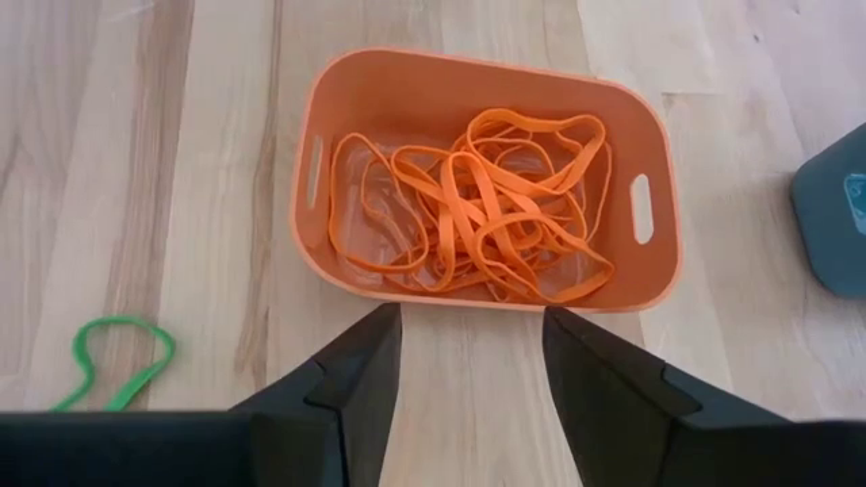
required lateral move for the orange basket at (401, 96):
Left
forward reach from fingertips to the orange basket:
12.0 cm
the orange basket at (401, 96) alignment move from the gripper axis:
2.6 cm to the left; 4.9 cm up
